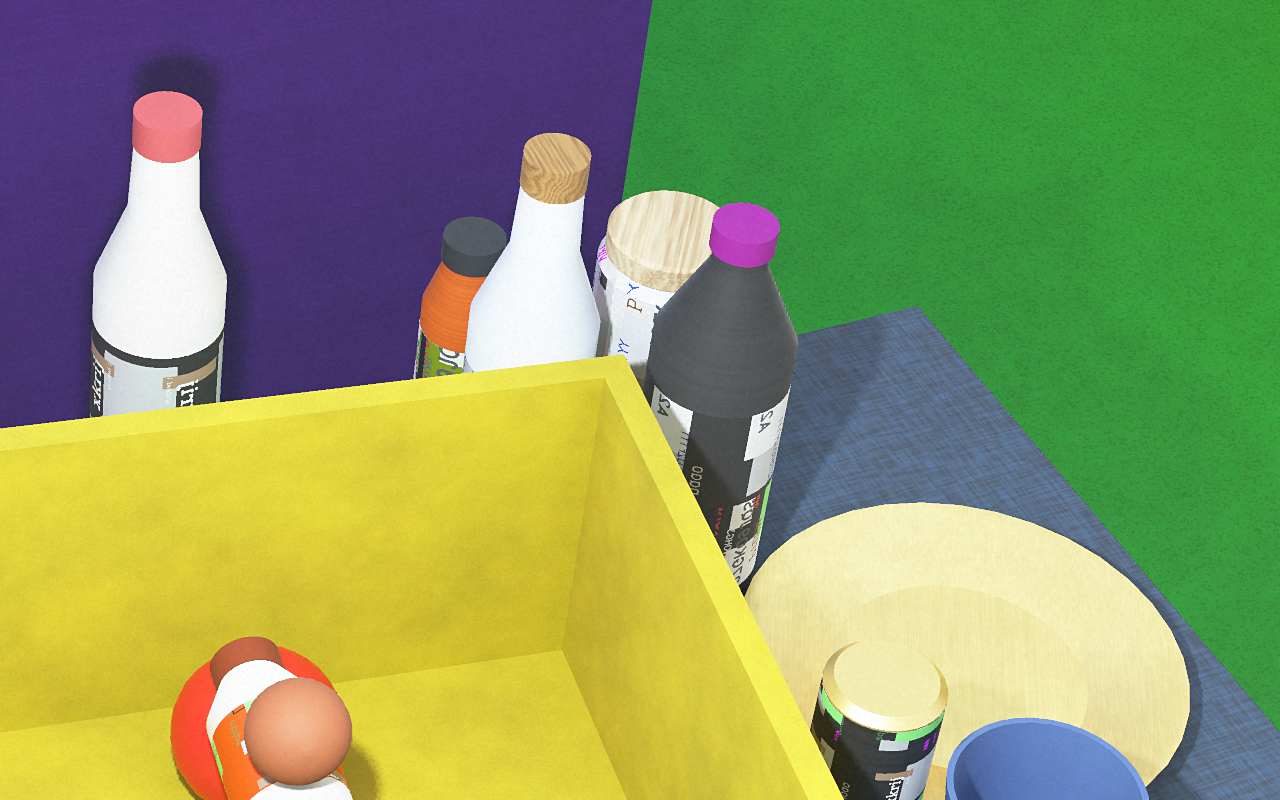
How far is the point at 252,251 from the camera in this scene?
6.700ft

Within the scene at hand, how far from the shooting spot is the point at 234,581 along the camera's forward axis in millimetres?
1503

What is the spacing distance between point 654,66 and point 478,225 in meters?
1.675

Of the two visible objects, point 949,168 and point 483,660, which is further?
point 949,168

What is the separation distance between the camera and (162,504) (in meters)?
1.459

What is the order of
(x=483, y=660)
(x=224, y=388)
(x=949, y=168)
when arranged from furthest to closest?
(x=949, y=168) → (x=224, y=388) → (x=483, y=660)

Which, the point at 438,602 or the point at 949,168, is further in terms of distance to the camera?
the point at 949,168

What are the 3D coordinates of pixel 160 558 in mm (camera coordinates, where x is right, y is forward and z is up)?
(-207, 1480, -68)

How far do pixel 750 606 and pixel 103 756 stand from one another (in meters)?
0.314

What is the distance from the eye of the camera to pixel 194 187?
1.518m

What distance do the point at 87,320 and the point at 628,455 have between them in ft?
2.070

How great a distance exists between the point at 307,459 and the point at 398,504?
0.179 ft

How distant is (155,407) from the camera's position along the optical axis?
1.570 metres

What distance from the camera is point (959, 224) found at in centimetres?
314.9

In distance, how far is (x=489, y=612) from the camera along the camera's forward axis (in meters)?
1.569

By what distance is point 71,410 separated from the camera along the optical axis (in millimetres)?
2055

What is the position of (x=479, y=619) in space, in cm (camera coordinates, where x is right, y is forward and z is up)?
(-7.3, 157.0, -10.0)

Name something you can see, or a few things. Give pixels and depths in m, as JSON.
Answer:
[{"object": "bottle", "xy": [726, 379], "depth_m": 1.537}, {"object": "ball", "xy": [297, 731], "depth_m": 1.341}]
